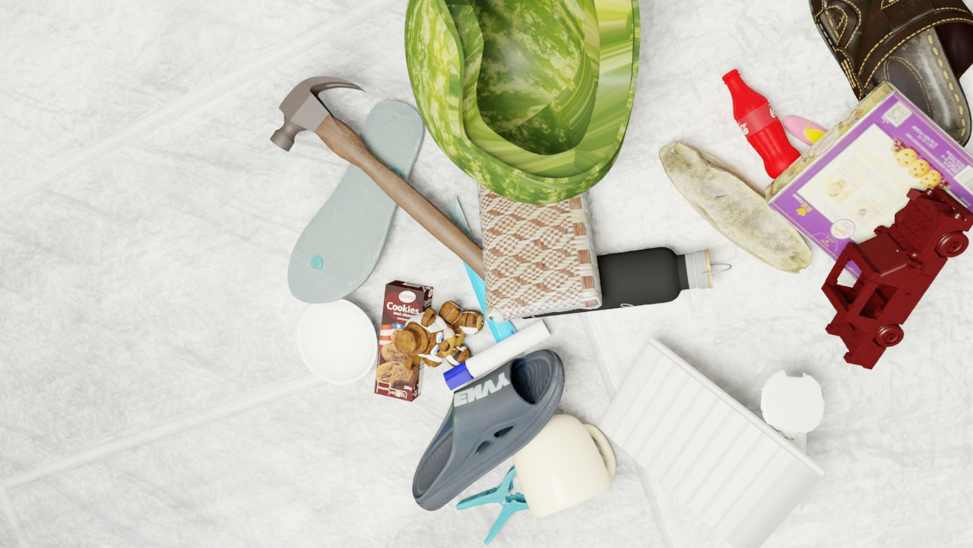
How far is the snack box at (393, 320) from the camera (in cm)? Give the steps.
Opposite edges: (410, 282), (394, 397)
Physical size across the view ~ 14.4 cm
Size in pixels = sqrt((410 - 394)**2 + (397 - 282)**2) = 116 px
Focal length ~ 700 px
Depth = focal length * physical size / size in pixels = 700 * 14.4 / 116 = 86.9 cm
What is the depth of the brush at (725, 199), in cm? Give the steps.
Opposite edges: (663, 147), (806, 267)
Physical size across the view ~ 19.6 cm
Size in pixels = sqrt((806 - 663)**2 + (267 - 147)**2) = 187 px
Depth = focal length * physical size / size in pixels = 700 * 19.6 / 187 = 73.4 cm
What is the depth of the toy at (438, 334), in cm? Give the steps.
Opposite edges: (395, 332), (478, 332)
Physical size across the view ~ 9.7 cm
Size in pixels = 478 - 395 = 83 px
Depth = focal length * physical size / size in pixels = 700 * 9.7 / 83 = 81.8 cm
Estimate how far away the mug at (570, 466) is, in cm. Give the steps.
Opposite edges: (518, 481), (609, 442)
Physical size across the view ~ 11.5 cm
Size in pixels = sqrt((609 - 518)**2 + (481 - 442)**2) = 99 px
Depth = focal length * physical size / size in pixels = 700 * 11.5 / 99 = 81.3 cm
